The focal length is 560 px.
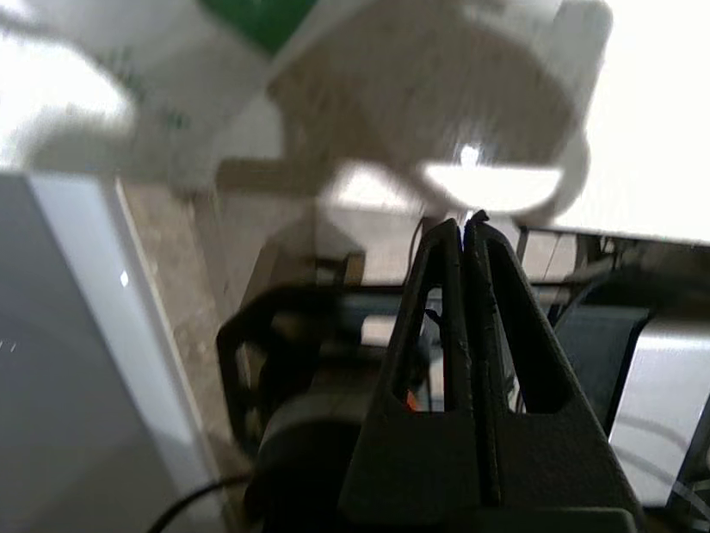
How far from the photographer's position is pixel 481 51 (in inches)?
6.47

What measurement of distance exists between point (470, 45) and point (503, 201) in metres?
0.058

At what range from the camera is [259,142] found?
7.75 inches

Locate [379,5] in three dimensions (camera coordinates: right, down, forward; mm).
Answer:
(7, -74, 160)

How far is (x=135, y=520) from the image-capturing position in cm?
107.4

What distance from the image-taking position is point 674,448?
1.034ft

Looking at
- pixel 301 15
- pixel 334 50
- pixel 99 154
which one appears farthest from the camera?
pixel 99 154

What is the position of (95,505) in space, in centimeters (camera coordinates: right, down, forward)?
(-45.8, 42.7, 104.9)

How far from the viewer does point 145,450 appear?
89.7cm

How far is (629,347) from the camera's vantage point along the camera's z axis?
0.953 ft

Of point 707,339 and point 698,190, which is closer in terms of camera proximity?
point 698,190

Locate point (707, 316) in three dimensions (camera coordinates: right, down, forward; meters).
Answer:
(0.191, 0.027, 0.284)

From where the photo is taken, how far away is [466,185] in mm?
196

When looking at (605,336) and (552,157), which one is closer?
(552,157)

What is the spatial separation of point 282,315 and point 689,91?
0.752 feet

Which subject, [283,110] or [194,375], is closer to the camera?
[283,110]

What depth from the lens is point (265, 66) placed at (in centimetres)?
13.9

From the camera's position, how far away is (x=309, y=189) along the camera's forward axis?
0.678ft

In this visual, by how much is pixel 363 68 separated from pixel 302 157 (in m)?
0.040

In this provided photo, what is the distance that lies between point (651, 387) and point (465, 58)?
22.6 cm

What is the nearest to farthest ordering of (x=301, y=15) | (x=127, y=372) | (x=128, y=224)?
(x=301, y=15) < (x=128, y=224) < (x=127, y=372)

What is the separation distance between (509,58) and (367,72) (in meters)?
0.043

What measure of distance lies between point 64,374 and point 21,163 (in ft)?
2.171
